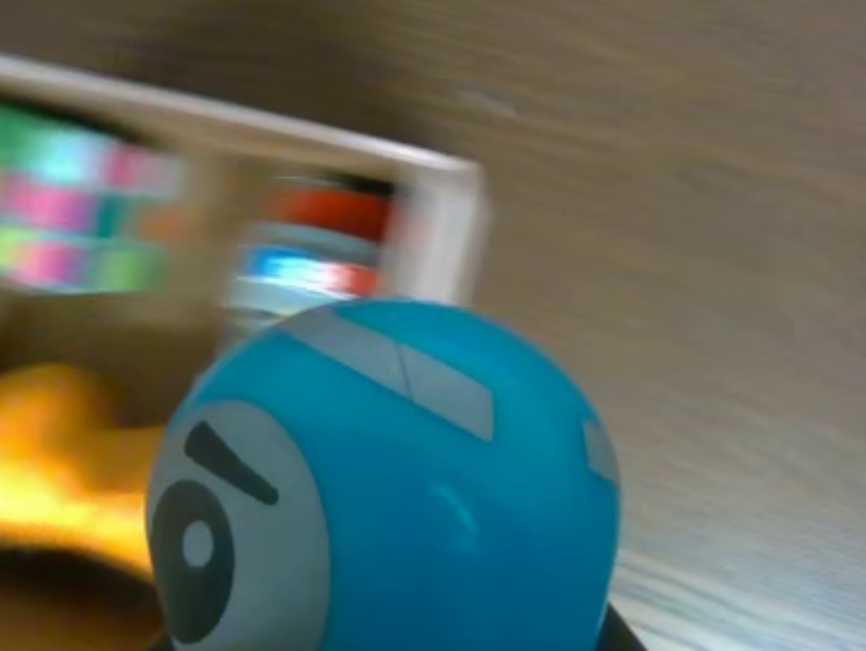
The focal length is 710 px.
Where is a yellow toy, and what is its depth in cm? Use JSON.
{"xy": [40, 473], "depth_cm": 24.4}
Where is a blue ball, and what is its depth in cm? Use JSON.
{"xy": [384, 517], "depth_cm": 6.2}
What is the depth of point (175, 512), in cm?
6.8
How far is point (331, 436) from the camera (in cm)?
6.4
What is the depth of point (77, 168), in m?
0.24
